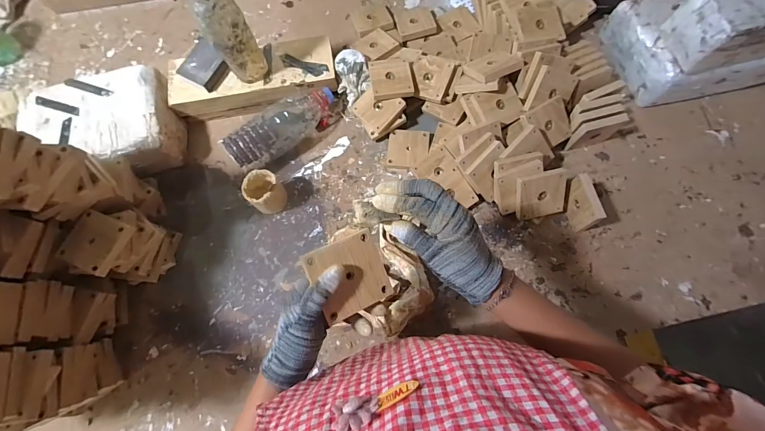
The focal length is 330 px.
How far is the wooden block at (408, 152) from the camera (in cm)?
68.4
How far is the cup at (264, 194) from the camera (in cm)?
63.7
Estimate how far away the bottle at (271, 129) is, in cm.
67.2
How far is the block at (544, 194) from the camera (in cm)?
59.2
